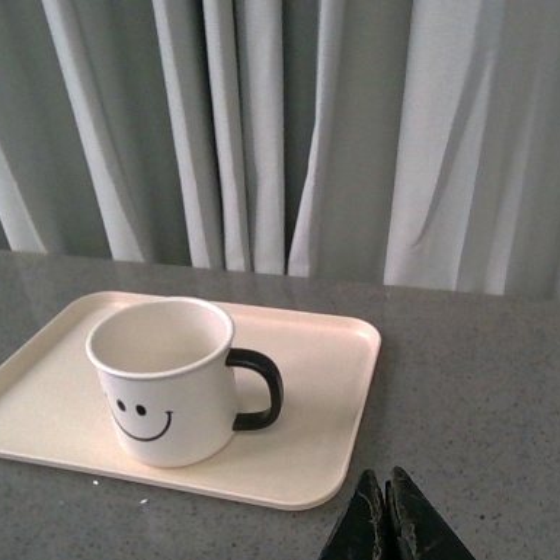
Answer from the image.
The true width of the mug is 0.097 metres.
The depth of the pale pink rectangular plate is 0.451 metres.
The depth of the mug is 0.435 metres.
